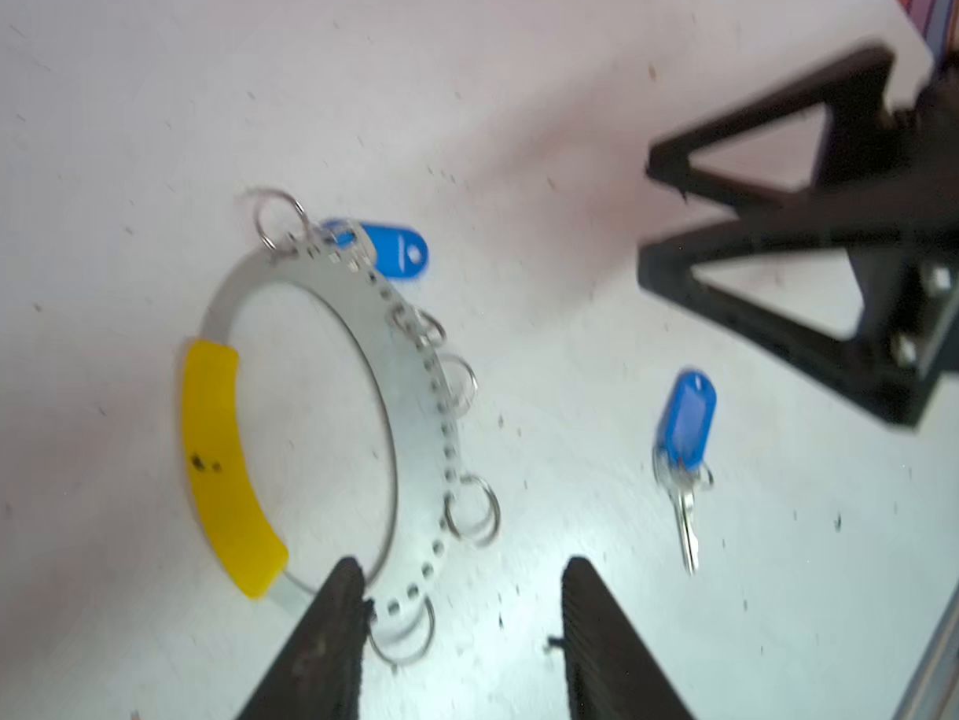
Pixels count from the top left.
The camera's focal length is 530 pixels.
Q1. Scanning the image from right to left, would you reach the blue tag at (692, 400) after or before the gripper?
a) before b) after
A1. a

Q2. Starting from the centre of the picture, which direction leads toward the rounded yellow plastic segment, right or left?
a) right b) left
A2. b

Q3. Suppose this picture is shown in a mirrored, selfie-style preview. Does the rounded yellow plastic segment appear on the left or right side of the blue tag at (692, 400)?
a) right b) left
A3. a

